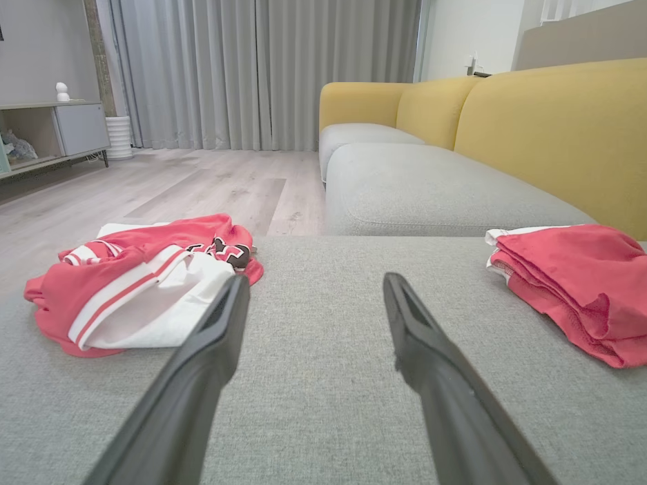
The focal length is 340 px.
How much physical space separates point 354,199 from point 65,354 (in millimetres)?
619

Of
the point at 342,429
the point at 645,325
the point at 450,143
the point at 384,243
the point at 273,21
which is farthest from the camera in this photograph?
the point at 273,21

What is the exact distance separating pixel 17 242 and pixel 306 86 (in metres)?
2.904

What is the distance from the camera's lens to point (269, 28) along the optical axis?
3.285m

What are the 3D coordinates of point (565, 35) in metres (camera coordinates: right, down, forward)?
(0.967, -0.831, 1.358)

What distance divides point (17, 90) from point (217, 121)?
1.712 metres

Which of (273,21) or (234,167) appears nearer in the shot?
(234,167)

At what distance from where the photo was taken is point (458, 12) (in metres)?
2.408

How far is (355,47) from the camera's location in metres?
3.373

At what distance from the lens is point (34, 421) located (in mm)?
191

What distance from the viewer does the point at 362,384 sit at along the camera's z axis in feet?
0.724

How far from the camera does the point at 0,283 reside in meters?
1.024

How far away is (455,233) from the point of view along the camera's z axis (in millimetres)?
664

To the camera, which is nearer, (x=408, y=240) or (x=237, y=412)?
(x=237, y=412)

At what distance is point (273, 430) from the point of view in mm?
190

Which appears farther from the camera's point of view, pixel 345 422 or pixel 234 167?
pixel 234 167

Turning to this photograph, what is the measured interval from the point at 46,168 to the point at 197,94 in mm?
1573

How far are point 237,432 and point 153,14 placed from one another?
13.431ft

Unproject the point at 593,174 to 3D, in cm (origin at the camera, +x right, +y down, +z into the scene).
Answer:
(64.3, -16.3, 80.6)

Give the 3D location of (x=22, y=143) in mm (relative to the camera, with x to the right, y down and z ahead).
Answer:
(-1876, -624, 2012)

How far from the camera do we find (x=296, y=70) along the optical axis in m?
3.424

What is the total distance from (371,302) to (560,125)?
3.126ft

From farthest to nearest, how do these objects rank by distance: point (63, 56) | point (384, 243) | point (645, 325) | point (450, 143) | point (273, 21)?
1. point (273, 21)
2. point (63, 56)
3. point (450, 143)
4. point (384, 243)
5. point (645, 325)
